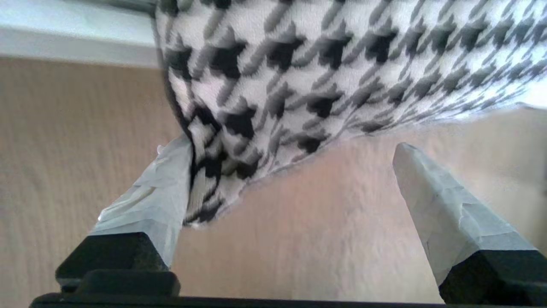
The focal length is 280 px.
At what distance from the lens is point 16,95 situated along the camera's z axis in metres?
0.228

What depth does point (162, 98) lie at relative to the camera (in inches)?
10.82

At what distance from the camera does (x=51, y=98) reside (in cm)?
23.8

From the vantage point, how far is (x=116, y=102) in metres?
0.259

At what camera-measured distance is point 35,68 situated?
22.8 cm
